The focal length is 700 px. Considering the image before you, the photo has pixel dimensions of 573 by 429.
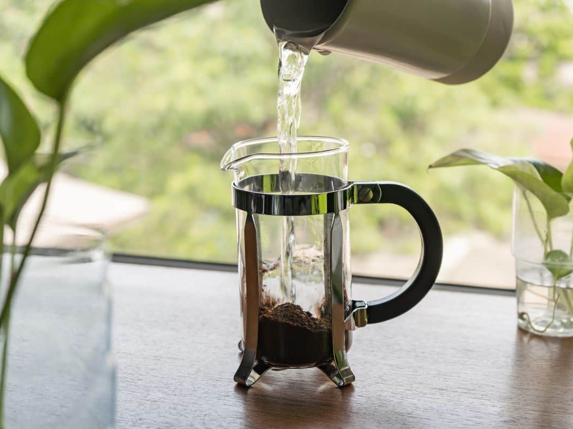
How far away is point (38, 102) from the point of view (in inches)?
122

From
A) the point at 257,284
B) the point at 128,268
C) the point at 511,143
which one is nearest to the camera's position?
the point at 257,284

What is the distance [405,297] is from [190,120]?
2833mm

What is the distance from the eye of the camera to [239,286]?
0.65 meters

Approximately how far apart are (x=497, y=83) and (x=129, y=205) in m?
1.79

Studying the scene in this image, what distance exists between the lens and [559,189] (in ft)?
2.49

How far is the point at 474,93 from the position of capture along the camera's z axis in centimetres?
312

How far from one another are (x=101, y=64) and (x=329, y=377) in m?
3.05

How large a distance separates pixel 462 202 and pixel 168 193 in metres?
1.38

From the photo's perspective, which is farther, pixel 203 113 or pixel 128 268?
pixel 203 113

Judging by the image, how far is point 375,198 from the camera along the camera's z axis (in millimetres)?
635

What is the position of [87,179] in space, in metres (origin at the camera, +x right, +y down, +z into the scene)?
(-1.00, -0.17, 3.54)

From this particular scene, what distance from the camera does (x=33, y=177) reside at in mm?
429

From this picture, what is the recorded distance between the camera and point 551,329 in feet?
2.46

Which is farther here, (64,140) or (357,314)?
(64,140)

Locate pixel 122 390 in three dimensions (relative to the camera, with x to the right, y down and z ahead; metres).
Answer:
(-0.15, 0.16, 0.63)

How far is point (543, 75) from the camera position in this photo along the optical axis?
3.15 meters

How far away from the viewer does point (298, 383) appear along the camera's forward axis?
648 millimetres

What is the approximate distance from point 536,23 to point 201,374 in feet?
9.42

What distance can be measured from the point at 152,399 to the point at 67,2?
0.39 m

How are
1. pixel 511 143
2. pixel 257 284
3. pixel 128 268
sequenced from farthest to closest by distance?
pixel 511 143 > pixel 128 268 > pixel 257 284

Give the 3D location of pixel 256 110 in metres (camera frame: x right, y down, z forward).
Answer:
(-0.14, -0.48, 3.26)

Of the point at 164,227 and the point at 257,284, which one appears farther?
the point at 164,227
